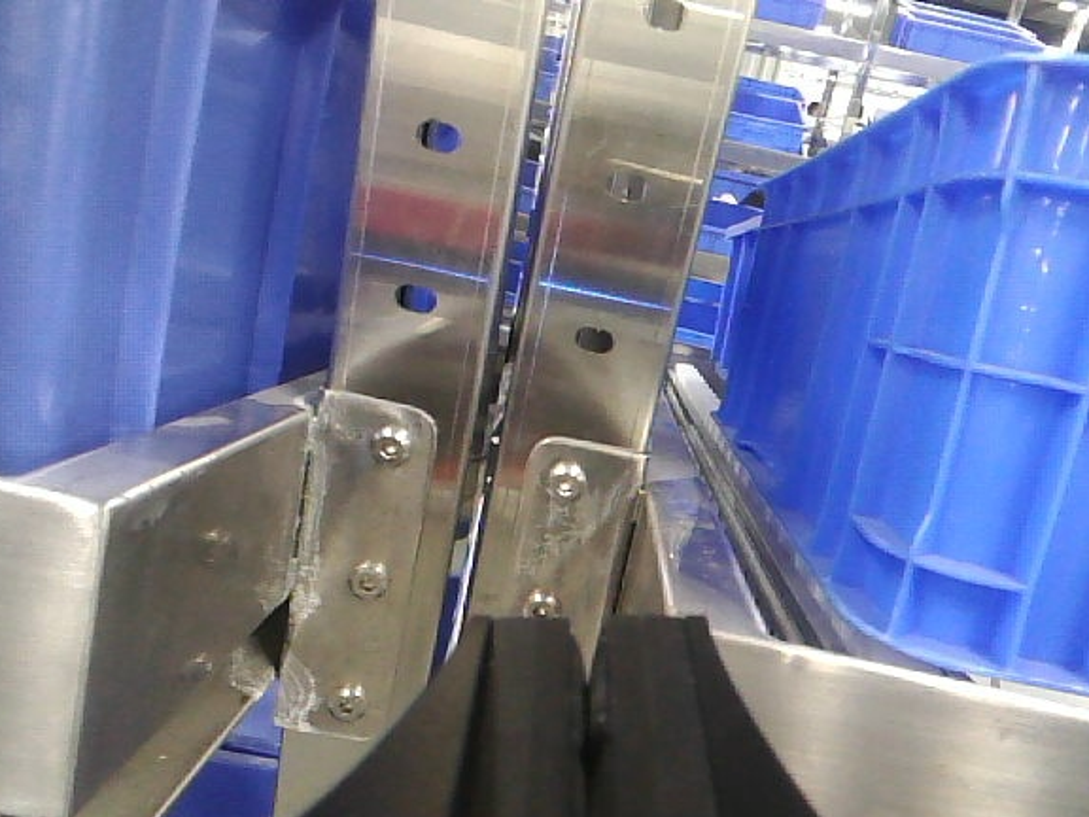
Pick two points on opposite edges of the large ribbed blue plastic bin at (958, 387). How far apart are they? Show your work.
Physical span ≈ 16.3 cm
Edges: (958, 78), (958, 668)
Apparent span = 668 − 78 = 590 px
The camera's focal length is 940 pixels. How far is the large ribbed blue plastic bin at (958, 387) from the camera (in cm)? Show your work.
Distance = focal length × physical span / apparent span = 940 × 16.3 / 590 = 26.0 cm
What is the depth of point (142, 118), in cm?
21.7
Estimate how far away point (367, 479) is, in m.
0.31
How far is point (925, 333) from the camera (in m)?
0.28
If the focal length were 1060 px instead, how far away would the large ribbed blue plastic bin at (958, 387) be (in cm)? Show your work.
Distance = focal length × physical span / apparent span = 1060 × 16.3 / 590 = 29.3 cm
